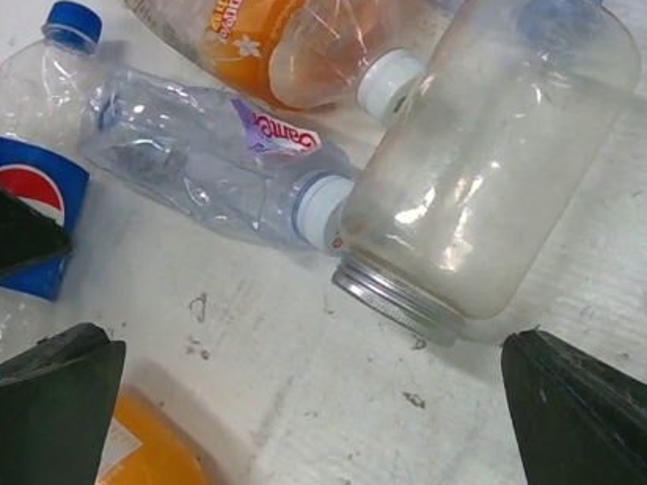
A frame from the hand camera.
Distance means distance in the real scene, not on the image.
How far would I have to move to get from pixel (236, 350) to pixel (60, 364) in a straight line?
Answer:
around 0.212 m
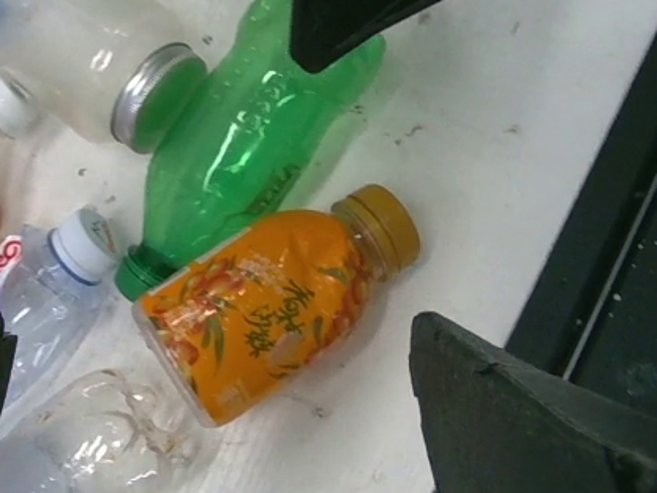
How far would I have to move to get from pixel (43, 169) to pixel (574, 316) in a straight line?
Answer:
around 0.271 m
